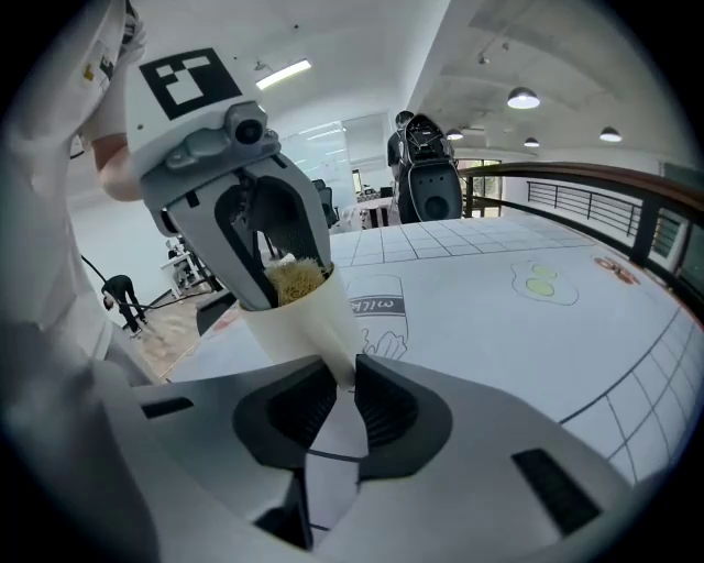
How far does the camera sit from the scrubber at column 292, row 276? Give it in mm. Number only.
106
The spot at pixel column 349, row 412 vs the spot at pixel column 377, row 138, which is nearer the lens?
spot at pixel column 349, row 412
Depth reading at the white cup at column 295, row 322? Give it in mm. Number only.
93
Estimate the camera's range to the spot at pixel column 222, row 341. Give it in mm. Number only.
207
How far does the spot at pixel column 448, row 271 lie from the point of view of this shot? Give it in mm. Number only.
255
